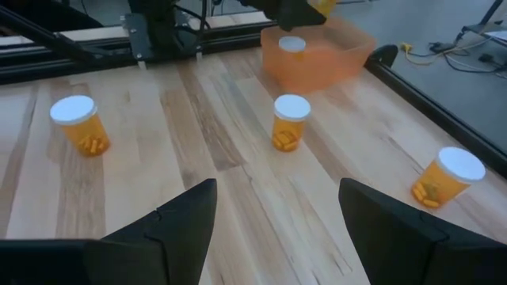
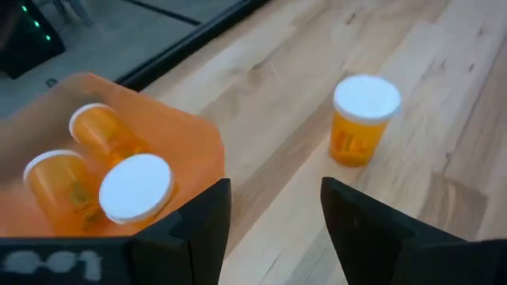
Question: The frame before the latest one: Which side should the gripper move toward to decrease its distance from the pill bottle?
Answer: left

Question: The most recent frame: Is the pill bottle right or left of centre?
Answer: right

